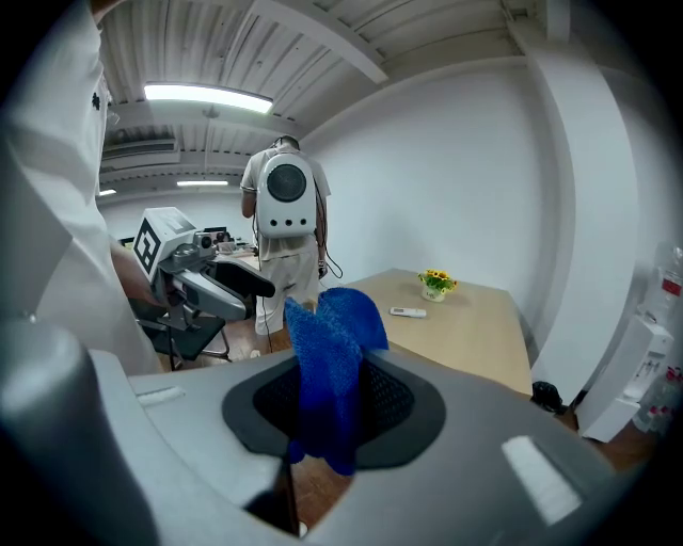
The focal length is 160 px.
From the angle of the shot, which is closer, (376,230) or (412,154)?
(412,154)

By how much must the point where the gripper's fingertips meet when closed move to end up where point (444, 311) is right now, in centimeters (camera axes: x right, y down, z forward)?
(48.6, 15.8, 56.2)

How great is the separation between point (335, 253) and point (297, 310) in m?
1.858

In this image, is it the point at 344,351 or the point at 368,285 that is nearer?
the point at 344,351

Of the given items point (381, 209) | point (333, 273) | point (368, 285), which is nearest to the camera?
point (368, 285)

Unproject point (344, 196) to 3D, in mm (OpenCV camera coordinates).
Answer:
(20, -782, 1710)

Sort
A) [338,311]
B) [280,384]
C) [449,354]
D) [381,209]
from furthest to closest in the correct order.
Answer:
[381,209], [449,354], [338,311], [280,384]

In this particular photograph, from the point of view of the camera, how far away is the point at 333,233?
6.303ft

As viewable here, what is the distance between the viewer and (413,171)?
3.697 ft

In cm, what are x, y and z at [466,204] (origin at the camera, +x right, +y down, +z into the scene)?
(85.3, -43.0, 90.3)

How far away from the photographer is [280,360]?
0.077m

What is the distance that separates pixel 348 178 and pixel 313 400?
1.865 m

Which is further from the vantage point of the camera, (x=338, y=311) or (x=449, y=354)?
(x=449, y=354)

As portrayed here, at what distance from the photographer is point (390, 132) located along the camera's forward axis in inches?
46.85

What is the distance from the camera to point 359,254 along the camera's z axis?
1.679m

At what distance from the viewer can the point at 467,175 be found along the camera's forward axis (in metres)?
0.853

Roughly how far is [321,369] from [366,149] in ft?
5.982

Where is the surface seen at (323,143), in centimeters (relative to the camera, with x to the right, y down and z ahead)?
(-24.3, -163.2, 181.8)

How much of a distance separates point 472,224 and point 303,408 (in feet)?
4.189

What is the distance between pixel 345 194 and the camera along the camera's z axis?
5.547ft

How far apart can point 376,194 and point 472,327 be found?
1299 mm

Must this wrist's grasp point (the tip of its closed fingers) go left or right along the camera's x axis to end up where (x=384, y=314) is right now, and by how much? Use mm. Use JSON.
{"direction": "right", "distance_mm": 192}

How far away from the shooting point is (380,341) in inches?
4.29

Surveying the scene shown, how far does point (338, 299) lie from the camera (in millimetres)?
104

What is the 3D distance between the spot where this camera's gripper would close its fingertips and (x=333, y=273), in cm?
192.4

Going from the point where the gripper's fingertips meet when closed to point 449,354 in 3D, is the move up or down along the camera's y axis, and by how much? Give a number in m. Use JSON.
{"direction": "down", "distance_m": 0.233}

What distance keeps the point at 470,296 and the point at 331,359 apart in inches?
40.99
